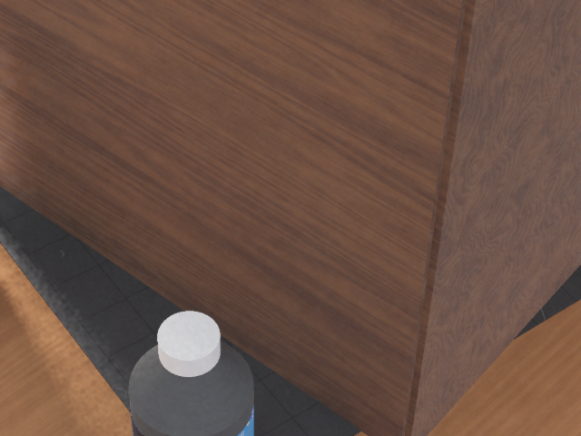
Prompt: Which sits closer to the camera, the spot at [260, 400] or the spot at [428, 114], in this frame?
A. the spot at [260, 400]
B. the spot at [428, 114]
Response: B

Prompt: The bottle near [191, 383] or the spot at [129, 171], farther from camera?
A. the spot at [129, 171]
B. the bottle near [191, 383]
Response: A

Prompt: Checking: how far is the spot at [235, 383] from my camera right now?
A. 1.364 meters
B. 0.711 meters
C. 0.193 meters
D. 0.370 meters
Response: B

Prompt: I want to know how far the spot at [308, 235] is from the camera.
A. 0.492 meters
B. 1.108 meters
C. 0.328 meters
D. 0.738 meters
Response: D

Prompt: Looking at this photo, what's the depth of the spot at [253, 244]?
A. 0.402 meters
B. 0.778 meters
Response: B

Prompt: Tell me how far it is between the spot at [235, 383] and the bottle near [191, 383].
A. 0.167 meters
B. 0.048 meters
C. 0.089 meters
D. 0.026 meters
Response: D

